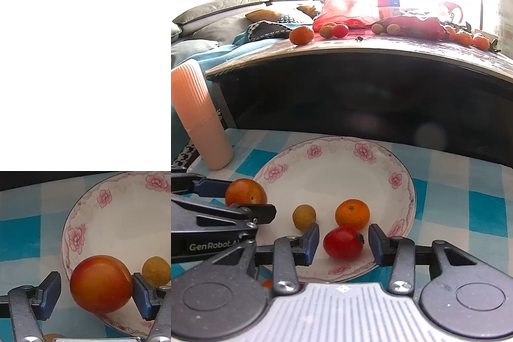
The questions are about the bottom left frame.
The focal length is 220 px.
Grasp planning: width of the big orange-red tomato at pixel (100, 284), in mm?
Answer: Around 39 millimeters, I'd say.
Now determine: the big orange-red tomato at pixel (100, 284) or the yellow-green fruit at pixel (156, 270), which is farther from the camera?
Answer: The yellow-green fruit is farther.
